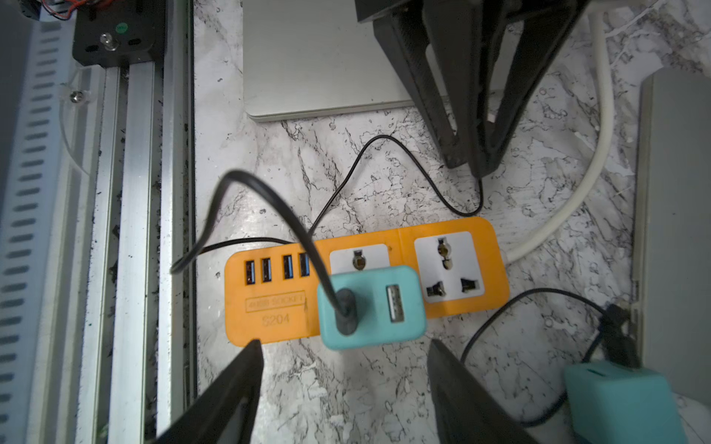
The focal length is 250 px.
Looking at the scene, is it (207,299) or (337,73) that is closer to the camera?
(207,299)

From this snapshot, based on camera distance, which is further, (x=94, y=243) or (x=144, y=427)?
(x=94, y=243)

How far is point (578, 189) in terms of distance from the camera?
18.1 cm

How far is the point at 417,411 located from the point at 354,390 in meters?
0.040

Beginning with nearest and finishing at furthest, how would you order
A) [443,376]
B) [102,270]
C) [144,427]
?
[443,376]
[144,427]
[102,270]

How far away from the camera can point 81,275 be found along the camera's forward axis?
0.571ft

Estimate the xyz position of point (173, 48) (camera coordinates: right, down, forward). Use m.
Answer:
(-0.151, -0.136, 0.216)

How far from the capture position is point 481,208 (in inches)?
7.16

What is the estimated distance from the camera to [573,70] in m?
0.209

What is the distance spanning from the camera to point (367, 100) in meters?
0.188

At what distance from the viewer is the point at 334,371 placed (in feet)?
0.523

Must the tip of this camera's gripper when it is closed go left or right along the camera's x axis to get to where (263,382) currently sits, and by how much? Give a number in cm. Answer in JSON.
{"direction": "left", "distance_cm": 5.4}

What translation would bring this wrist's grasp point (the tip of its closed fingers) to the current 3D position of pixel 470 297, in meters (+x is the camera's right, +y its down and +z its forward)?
(0.068, -0.008, 0.043)

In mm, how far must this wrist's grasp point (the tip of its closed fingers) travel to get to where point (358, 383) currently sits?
79

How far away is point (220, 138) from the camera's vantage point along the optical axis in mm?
197

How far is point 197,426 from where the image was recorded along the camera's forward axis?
59mm

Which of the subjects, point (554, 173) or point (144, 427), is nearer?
point (144, 427)

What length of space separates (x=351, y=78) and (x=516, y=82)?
120 mm

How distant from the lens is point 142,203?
0.187 metres

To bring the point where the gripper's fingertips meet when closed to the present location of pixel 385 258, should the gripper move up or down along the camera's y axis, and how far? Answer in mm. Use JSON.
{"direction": "up", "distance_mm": 28}

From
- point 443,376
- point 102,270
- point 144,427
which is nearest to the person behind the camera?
point 443,376

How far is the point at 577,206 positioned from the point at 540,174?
0.103 feet

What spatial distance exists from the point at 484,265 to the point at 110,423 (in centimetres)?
24.5

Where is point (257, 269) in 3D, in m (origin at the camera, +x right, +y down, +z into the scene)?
(-0.052, 0.029, 0.144)

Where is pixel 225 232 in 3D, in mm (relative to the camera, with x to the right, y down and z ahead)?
(-88, 11, 180)

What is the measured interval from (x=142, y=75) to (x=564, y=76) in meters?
0.357

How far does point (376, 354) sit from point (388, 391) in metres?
0.021
